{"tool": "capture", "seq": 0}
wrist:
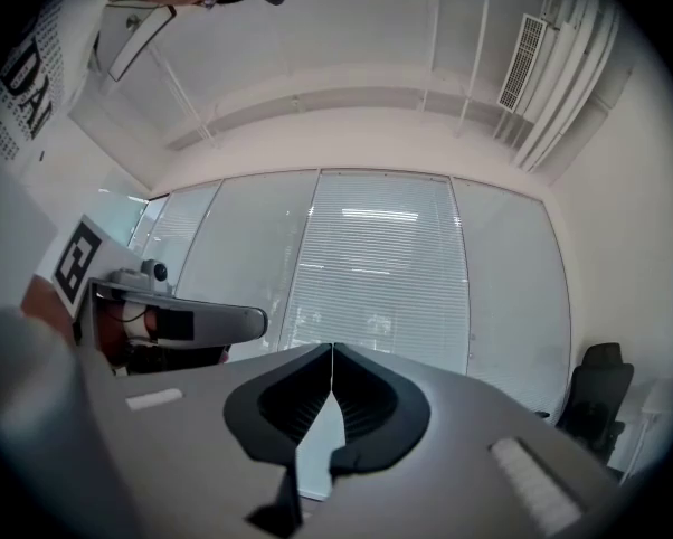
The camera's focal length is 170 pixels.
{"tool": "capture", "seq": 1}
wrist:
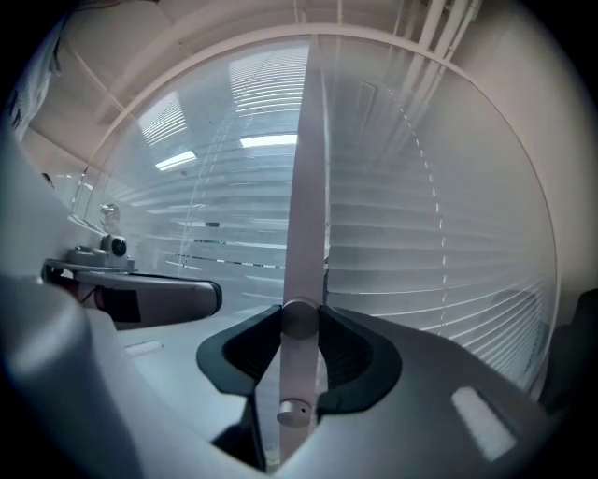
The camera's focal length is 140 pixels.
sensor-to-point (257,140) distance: 0.20 m
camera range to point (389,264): 0.14 m
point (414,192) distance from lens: 0.15 m
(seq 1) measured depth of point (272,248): 0.16 m
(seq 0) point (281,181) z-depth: 1.38 m
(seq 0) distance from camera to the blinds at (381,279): 1.06 m
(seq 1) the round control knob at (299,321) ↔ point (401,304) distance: 0.12 m
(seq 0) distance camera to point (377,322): 0.99 m
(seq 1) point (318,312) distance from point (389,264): 0.10 m
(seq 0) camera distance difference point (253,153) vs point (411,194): 0.34 m
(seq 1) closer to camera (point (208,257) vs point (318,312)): point (318,312)
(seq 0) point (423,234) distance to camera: 1.11 m
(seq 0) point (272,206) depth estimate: 1.31 m
